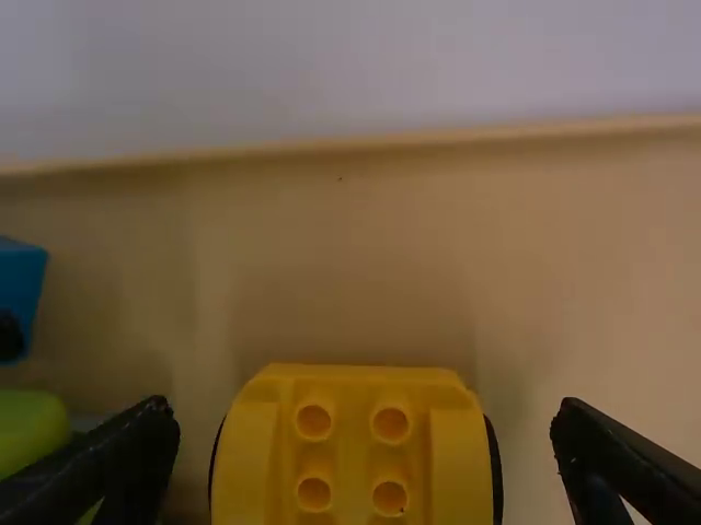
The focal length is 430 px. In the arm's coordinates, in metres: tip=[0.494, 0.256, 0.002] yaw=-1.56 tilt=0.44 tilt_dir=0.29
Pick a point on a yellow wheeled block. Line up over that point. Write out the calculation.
Yellow wheeled block: at (353, 453)
Going straight down, the gripper lands at: (362, 421)
Error right in the image ≈ -0.001 m
Error up in the image ≈ -0.005 m
Image right, in the arm's axes = (cos(yaw), sin(yaw)) = (cos(-1.56), sin(-1.56)) = (0.011, -1.000)
Image up, in the arm's axes = (-sin(yaw), cos(yaw)) = (1.000, 0.011)
Move = error right × image right + error up × image up = -0.001 × (0.011, -1.000) + (-0.005) × (1.000, 0.011) = (-0.005, 0.001) m
Goal = tip + move = (0.494, 0.256) + (-0.005, 0.001) = (0.489, 0.257) m
Distance to move = √((-0.005)² + 0.001²) = 0.005 m
Lined up before the move (within 0.02 m)? 0.005 < 0.02, so yes
